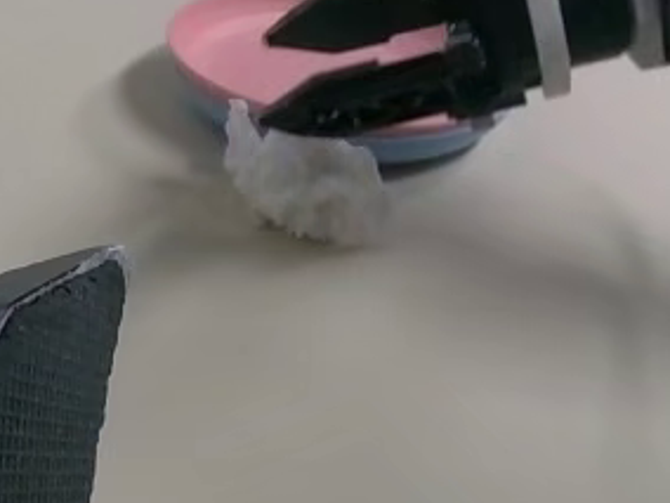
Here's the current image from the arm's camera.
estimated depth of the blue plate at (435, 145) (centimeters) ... 45.0
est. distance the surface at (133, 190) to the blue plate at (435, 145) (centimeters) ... 14.4
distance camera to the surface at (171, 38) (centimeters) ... 48.0
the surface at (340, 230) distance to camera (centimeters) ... 40.1
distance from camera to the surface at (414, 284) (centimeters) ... 37.8
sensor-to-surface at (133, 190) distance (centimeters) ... 42.1
